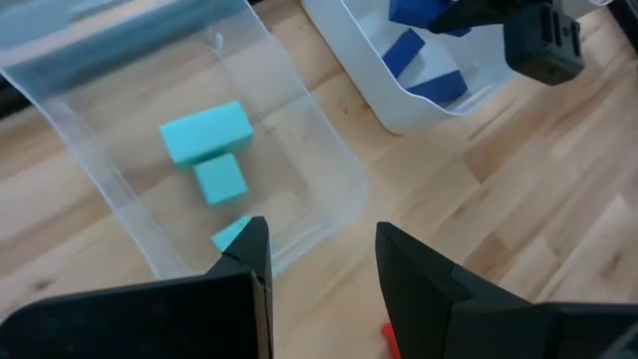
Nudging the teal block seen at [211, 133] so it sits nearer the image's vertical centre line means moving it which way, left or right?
right

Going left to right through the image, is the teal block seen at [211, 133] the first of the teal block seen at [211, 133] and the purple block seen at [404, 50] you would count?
yes

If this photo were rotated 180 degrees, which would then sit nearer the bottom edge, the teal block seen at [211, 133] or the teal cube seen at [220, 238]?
the teal block

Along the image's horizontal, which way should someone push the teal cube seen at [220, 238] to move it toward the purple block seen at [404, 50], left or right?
right

